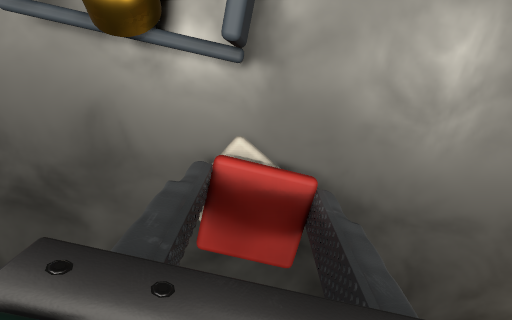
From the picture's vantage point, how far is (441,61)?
0.18 metres

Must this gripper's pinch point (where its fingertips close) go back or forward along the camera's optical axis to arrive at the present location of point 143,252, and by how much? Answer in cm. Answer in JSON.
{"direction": "back", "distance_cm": 9.5}

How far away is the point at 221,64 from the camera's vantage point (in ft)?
0.60

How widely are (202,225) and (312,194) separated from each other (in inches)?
2.59

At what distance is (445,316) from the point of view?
9.10 inches

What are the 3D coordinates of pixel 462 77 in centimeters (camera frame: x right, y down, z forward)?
(11.9, -4.8, 18.4)

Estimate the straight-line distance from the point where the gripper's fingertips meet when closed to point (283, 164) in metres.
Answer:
0.03

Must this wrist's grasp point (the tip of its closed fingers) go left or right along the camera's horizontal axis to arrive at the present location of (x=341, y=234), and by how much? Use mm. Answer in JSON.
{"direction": "right", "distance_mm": 33}

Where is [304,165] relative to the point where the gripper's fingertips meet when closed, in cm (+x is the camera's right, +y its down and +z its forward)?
(2.8, -1.7, 1.6)

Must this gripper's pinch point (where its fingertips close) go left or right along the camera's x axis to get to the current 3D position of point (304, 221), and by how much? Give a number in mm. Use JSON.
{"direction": "right", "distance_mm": 26}

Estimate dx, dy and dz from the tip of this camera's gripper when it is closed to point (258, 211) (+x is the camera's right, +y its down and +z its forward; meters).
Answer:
(-0.001, 0.009, -0.004)

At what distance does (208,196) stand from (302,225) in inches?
2.22

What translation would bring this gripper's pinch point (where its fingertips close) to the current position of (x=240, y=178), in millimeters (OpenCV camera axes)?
(-11, -10, -9)

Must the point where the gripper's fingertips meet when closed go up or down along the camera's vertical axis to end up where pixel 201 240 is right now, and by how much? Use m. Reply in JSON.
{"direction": "down", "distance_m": 0.027}

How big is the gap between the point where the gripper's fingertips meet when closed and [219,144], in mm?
41

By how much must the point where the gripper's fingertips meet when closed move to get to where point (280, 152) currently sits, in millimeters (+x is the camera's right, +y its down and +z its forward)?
(13, -25, 14)

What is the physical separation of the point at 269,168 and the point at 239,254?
56 mm

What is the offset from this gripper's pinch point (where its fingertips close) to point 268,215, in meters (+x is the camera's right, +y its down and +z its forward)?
(0.005, 0.011, -0.003)

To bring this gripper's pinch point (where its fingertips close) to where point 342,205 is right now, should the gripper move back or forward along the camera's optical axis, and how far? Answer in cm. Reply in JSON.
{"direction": "forward", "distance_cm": 2.3}

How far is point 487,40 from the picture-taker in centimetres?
17.8
